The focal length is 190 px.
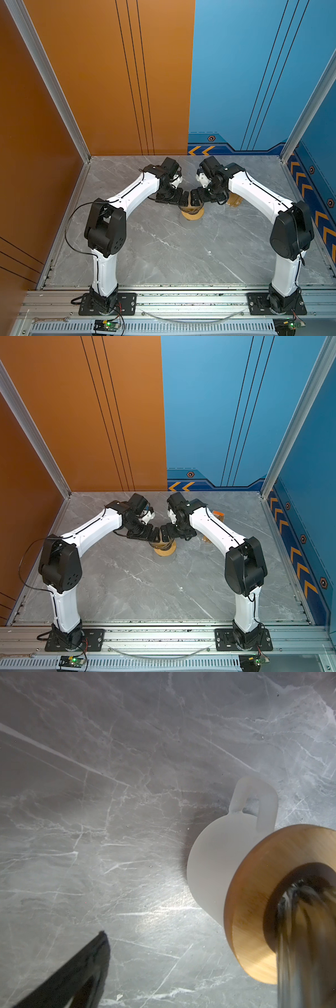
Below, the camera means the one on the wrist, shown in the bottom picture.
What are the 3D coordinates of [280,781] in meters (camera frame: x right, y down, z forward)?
(0.124, -0.060, 0.187)

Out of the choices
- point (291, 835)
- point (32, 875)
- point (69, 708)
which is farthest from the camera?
point (32, 875)

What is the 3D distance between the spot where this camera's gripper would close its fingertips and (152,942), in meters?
0.129

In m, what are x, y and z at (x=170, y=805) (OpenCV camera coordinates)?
(0.003, -0.030, 0.179)

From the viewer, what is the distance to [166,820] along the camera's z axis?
18.2 cm

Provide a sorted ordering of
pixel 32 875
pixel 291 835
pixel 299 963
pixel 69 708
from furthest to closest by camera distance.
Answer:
pixel 32 875
pixel 69 708
pixel 291 835
pixel 299 963

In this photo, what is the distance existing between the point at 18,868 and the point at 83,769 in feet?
0.299

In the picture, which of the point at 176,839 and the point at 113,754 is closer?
the point at 113,754

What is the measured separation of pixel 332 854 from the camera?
0.321 feet

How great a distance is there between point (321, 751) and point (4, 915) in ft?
1.125

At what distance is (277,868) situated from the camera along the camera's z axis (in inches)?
3.73

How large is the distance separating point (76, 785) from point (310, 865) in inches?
7.01

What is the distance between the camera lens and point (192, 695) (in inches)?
6.34

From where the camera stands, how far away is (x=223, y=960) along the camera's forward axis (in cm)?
22.7

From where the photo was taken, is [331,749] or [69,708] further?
[331,749]

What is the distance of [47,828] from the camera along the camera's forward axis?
17.2cm

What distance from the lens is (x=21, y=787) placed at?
0.536 ft

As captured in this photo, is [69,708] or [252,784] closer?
[69,708]

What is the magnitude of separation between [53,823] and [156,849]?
0.084 m

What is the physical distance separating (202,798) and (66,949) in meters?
0.184

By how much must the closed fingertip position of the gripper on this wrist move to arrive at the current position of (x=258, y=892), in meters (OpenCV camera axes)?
(0.033, -0.022, 0.003)

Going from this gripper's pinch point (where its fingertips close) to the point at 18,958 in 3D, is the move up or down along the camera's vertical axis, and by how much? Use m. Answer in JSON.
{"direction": "down", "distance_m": 0.047}

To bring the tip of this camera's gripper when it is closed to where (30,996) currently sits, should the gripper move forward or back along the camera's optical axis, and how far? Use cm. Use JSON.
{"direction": "back", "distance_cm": 2.5}

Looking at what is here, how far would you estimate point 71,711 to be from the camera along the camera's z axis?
0.510 feet

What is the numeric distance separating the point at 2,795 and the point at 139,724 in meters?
0.114

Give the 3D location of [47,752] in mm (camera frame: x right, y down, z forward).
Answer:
(-88, -62, 160)

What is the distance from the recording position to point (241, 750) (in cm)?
17.6
